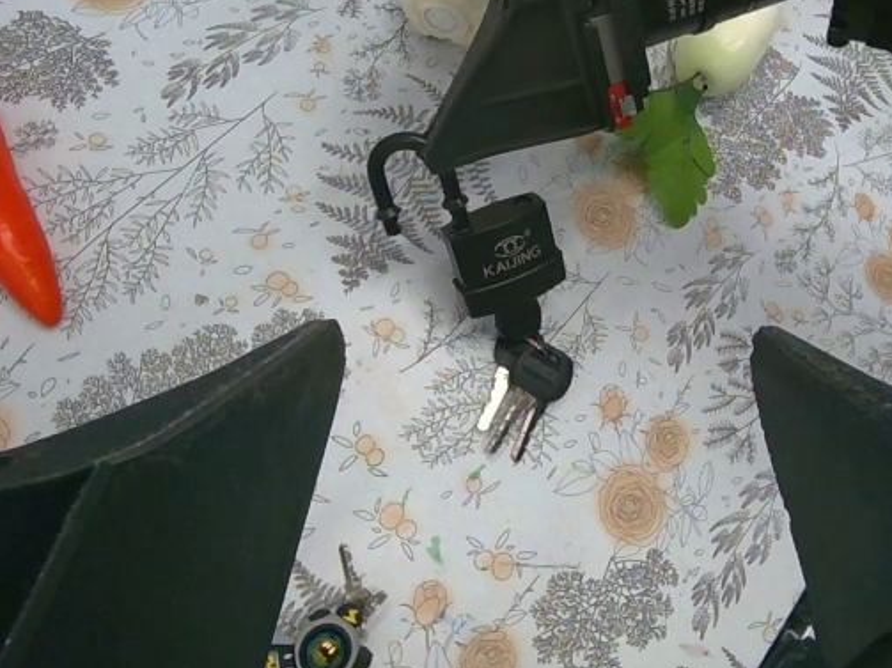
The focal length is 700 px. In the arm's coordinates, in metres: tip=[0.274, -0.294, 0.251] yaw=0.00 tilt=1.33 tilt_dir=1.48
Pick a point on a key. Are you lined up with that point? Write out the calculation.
Key: pixel (539, 369)
Where the gripper would land if lowered vertically: (394, 474)
Offset right in the image ~ 0.068 m
Offset up in the image ~ 0.055 m
Image right, in the arm's axes = (cos(yaw), sin(yaw)) = (cos(0.00), sin(0.00)) = (1.000, 0.000)
Image up, in the arm's axes = (-sin(yaw), cos(yaw)) = (0.000, 1.000)
Move = offset right * image right + offset up * image up = 0.068 * (1.000, 0.000) + 0.055 * (0.000, 1.000) = (0.068, 0.055) m
New position = tip + move = (0.274, -0.294) + (0.068, 0.055) = (0.342, -0.239) m
Distance to move = sqrt(0.068**2 + 0.055**2) = 0.087 m
Lined up (within 0.02 m)? 0.087 >= 0.02, so no
